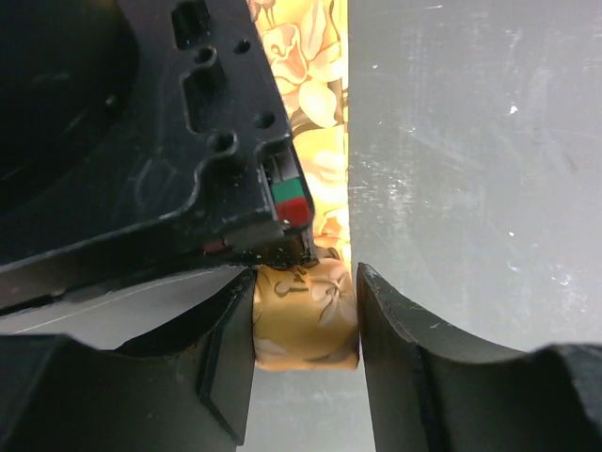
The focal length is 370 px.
1. Fingertips to the small roll at (x=304, y=305): how far? Measure in cm. Leave out the unit.
2.1
